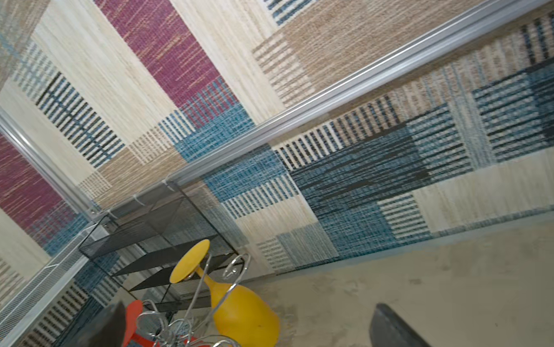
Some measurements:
Between the point at column 201, row 100 and the point at column 467, row 57, the nearer to the camera turns out to be the point at column 467, row 57.
Between the point at column 241, row 249 and the point at column 466, row 218, the nearer to the camera turns out to be the point at column 466, row 218.
Between the point at column 423, row 84 and the point at column 267, row 242, the nearer to the camera turns out to be the point at column 423, row 84.
Relative to the camera, the point at column 23, row 209 sits at a depth of 0.71 m.
Measured point to point, the point at column 423, row 84 and the point at column 201, row 100 are 0.42 m apart.
Taking depth into account, the point at column 467, row 57 and the point at column 466, row 218 are 0.30 m apart.
